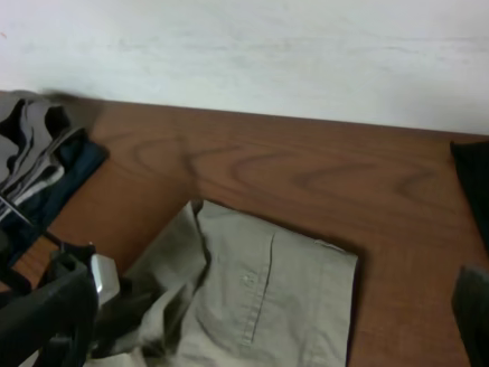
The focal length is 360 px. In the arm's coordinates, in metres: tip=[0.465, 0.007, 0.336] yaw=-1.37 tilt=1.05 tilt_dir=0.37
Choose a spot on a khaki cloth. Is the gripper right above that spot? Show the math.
Khaki cloth: pixel (254, 281)
Spot straight below the gripper: below the image
Gap right in the image: about -0.128 m
Gap up in the image: about 0.110 m
Image right, in the arm's axes = (cos(yaw), sin(yaw)) = (cos(-1.37), sin(-1.37)) = (0.199, -0.980)
Image up, in the arm's axes = (-sin(yaw), cos(yaw)) = (0.980, 0.199)
Move = gap right * image right + gap up * image up = -0.128 * (0.199, -0.980) + 0.110 * (0.980, 0.199) = (0.082, 0.147) m
Target = tip + move = (0.465, 0.007) + (0.082, 0.147) = (0.547, 0.154) m
Distance to move = sqrt(0.082^2 + 0.147^2) = 0.168 m
Lined up (within 0.02 m)? 0.168 >= 0.02, so no
